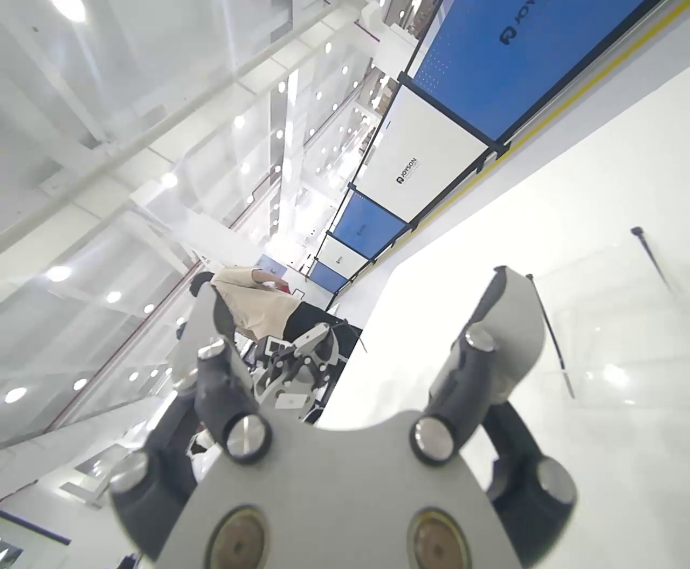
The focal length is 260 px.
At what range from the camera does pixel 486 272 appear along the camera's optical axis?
35.9 centimetres

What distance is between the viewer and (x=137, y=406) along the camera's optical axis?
544.8 centimetres

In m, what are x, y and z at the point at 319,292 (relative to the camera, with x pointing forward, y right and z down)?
(5.158, -0.650, 0.448)

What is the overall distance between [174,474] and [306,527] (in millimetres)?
44

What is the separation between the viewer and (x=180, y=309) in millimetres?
5898

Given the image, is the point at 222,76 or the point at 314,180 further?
the point at 314,180

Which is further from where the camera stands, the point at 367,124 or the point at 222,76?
the point at 367,124

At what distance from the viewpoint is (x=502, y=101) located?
1867 mm

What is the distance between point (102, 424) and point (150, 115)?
20.262ft

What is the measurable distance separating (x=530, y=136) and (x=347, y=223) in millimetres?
2404

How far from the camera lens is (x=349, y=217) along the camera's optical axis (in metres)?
3.645

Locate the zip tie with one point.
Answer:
[552,335]

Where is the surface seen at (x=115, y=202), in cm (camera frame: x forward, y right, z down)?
(340.5, -338.3, -97.8)

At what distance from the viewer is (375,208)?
128.12 inches

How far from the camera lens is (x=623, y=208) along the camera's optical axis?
0.739ft

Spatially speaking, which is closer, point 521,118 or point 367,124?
point 521,118

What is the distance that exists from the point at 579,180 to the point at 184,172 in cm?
543.7

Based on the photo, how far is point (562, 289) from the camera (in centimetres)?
23.6
